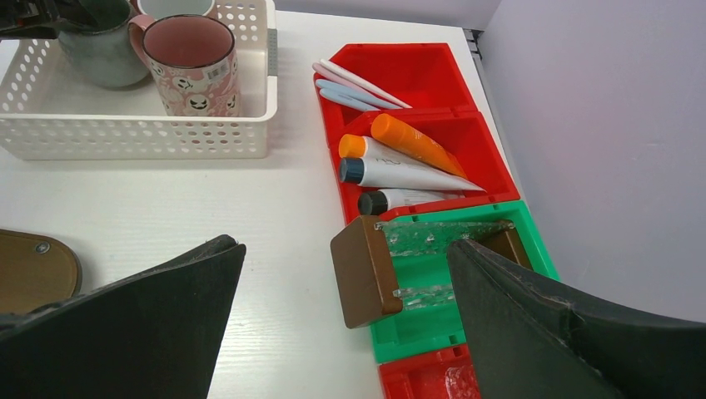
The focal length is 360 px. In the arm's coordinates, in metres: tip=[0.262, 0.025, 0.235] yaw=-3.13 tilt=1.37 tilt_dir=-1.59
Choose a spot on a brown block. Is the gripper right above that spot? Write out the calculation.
Brown block: pixel (362, 270)
Going straight down, the gripper lands at: (311, 328)
Gap right in the picture ≈ 0.032 m
Gap up in the picture ≈ 0.028 m
Picture right, in the arm's axes = (cos(yaw), sin(yaw)) = (cos(-3.13), sin(-3.13)) = (-1.000, -0.012)
Picture up, in the arm's axes = (-sin(yaw), cos(yaw)) = (0.012, -1.000)
Move = gap right · picture right + gap up · picture up = 0.032 · (-1.000, -0.012) + 0.028 · (0.012, -1.000) = (-0.032, -0.028) m
Goal = tip + move = (0.262, 0.025) + (-0.032, -0.028) = (0.230, -0.003) m
Distance to move = √((-0.032)² + (-0.028)²) = 0.043 m
Lined up (within 0.02 m)? 0.043 ≥ 0.02, so no
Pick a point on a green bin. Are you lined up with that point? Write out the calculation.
Green bin: pixel (429, 327)
Going straight down, the gripper lands at: (311, 328)
Gap right in the picture ≈ 0.118 m
Gap up in the picture ≈ 0.002 m
Picture right, in the arm's axes = (cos(yaw), sin(yaw)) = (cos(-3.13), sin(-3.13)) = (-1.000, -0.012)
Picture up, in the arm's axes = (-sin(yaw), cos(yaw)) = (0.012, -1.000)
Move = gap right · picture right + gap up · picture up = 0.118 · (-1.000, -0.012) + 0.002 · (0.012, -1.000) = (-0.118, -0.003) m
Goal = tip + move = (0.262, 0.025) + (-0.118, -0.003) = (0.144, 0.022) m
Distance to move = √((-0.118)² + (-0.003)²) = 0.118 m
Lined up (within 0.02 m)? 0.118 ≥ 0.02, so no
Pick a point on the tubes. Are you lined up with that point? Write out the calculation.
Tubes: pixel (400, 170)
Going straight down, the gripper lands at: (311, 328)
Gap right in the picture ≈ 0.082 m
Gap up in the picture ≈ 0.152 m
Picture right, in the arm's axes = (cos(yaw), sin(yaw)) = (cos(-3.13), sin(-3.13)) = (-1.000, -0.012)
Picture up, in the arm's axes = (-sin(yaw), cos(yaw)) = (0.012, -1.000)
Move = gap right · picture right + gap up · picture up = 0.082 · (-1.000, -0.012) + 0.152 · (0.012, -1.000) = (-0.080, -0.153) m
Goal = tip + move = (0.262, 0.025) + (-0.080, -0.153) = (0.182, -0.128) m
Distance to move = √((-0.080)² + (-0.153)²) = 0.173 m
Lined up (within 0.02 m)? 0.173 ≥ 0.02, so no
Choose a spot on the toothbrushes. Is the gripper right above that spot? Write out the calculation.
Toothbrushes: pixel (358, 81)
Going straight down, the gripper lands at: (311, 328)
Gap right in the picture ≈ 0.041 m
Gap up in the picture ≈ 0.297 m
Picture right, in the arm's axes = (cos(yaw), sin(yaw)) = (cos(-3.13), sin(-3.13)) = (-1.000, -0.012)
Picture up, in the arm's axes = (-sin(yaw), cos(yaw)) = (0.012, -1.000)
Move = gap right · picture right + gap up · picture up = 0.041 · (-1.000, -0.012) + 0.297 · (0.012, -1.000) = (-0.037, -0.297) m
Goal = tip + move = (0.262, 0.025) + (-0.037, -0.297) = (0.225, -0.272) m
Distance to move = √((-0.037)² + (-0.297)²) = 0.299 m
Lined up (within 0.02 m)? 0.299 ≥ 0.02, so no
